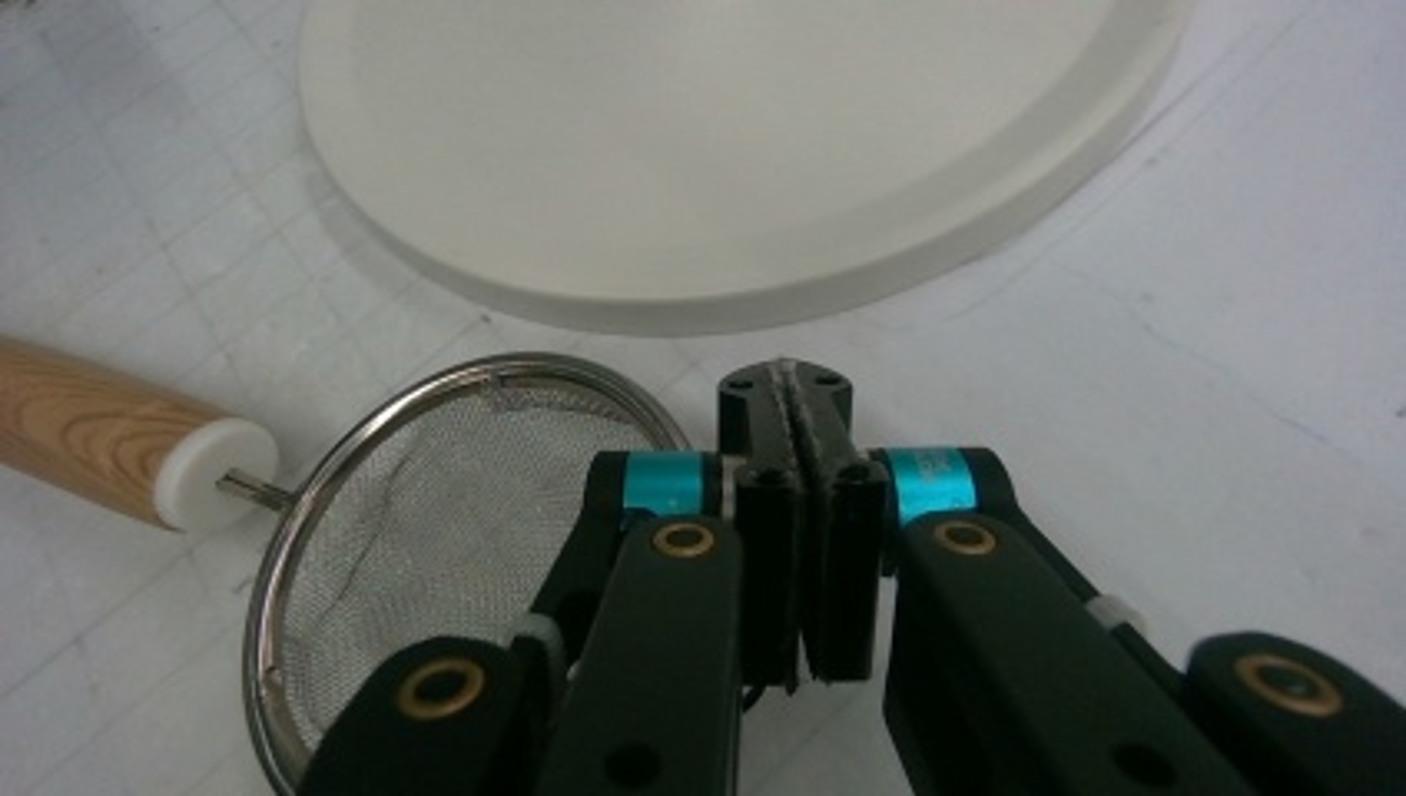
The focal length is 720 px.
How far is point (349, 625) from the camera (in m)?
0.110
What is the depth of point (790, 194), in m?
0.127
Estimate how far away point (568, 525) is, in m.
0.103
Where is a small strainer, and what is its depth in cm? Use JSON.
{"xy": [432, 509], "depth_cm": 11.1}
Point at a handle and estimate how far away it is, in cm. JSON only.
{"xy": [134, 446], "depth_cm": 11.7}
